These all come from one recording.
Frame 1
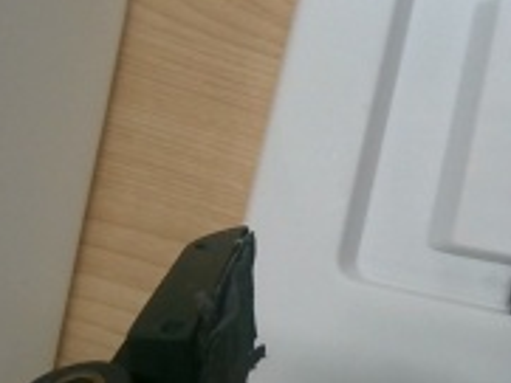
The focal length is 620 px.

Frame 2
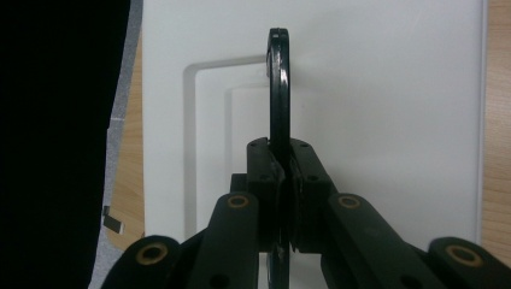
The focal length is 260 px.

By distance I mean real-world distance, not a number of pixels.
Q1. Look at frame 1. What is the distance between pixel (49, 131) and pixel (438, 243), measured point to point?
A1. Roughly 13.7cm in a straight line.

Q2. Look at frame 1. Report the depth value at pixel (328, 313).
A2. Around 17.9cm.

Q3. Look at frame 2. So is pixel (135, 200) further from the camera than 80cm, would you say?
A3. no

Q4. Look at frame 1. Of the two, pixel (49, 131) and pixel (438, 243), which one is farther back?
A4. Pixel (49, 131), I'd say.

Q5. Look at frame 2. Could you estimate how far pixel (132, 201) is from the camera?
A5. The depth is 44.8cm.

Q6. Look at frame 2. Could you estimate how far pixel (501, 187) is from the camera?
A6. Looks like 23.5cm.

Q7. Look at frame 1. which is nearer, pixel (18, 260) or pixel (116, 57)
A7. That's pixel (18, 260).

